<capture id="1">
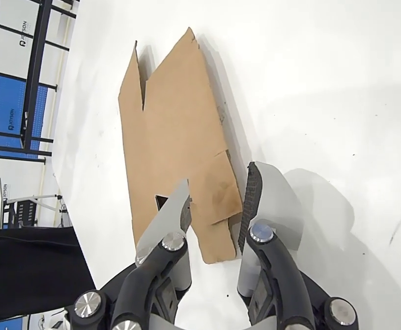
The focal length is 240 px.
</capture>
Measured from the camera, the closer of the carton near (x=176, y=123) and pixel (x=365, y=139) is pixel (x=365, y=139).
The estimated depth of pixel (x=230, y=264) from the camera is 5.8 inches.
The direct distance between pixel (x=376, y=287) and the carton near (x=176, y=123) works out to 6.1 inches.
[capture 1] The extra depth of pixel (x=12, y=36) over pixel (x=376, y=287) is 120.0 inches.
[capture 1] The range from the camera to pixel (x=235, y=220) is 5.5 inches.
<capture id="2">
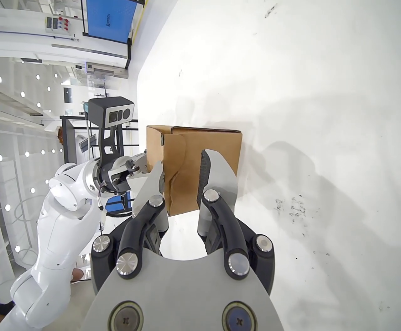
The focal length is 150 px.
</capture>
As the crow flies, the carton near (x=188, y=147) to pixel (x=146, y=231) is 3.0 inches.
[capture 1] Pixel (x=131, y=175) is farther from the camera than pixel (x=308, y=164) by 4.9 inches.
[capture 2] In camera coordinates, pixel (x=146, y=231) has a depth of 2.8 inches.
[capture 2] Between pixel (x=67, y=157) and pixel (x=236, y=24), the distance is 46.5 inches.
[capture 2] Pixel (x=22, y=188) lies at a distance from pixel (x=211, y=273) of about 235.5 inches.
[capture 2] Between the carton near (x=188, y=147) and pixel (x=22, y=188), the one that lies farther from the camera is pixel (x=22, y=188).
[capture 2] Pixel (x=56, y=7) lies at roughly 108.0 inches from the camera.
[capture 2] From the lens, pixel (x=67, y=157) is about 37.9 inches away.
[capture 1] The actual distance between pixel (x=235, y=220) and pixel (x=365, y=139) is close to 3.2 inches.
